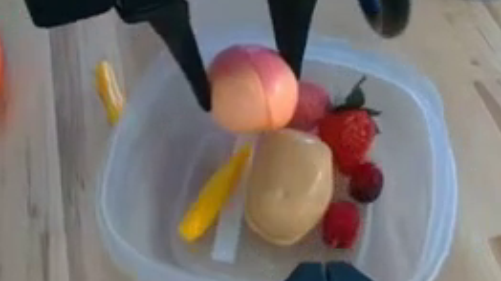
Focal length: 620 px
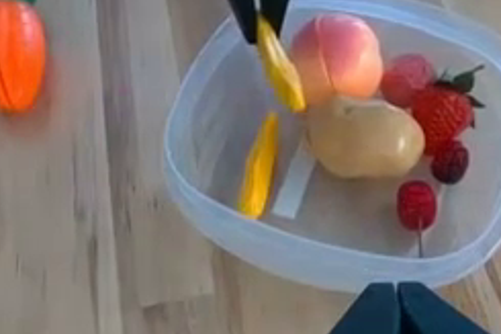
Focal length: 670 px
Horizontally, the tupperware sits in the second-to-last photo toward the left.
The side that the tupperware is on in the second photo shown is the right.
